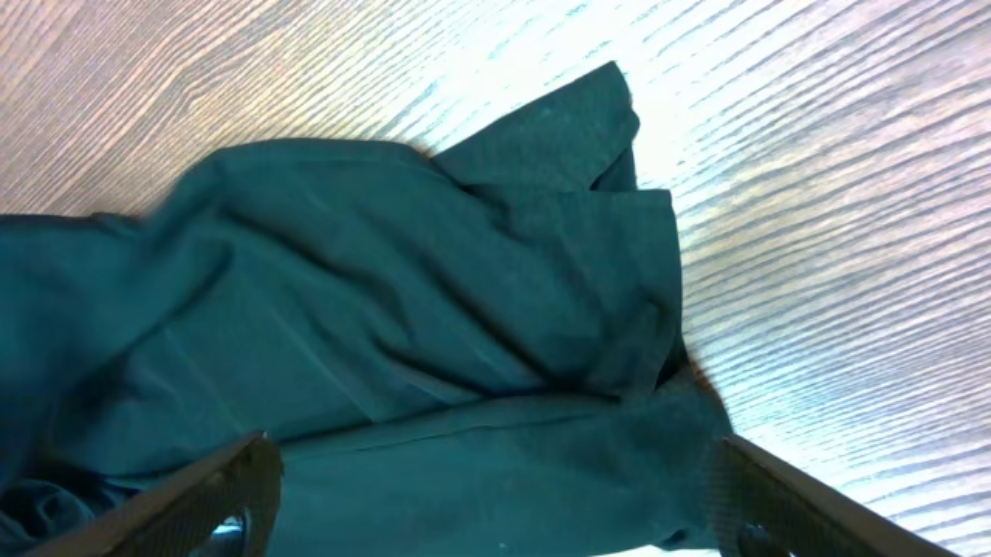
Give the lateral move that would center the gripper on the fabric at pixel [380, 302].
6.9 centimeters left

What's the approach-axis offset to the fabric at pixel [380, 302] from the fingertips?
20.0 centimeters

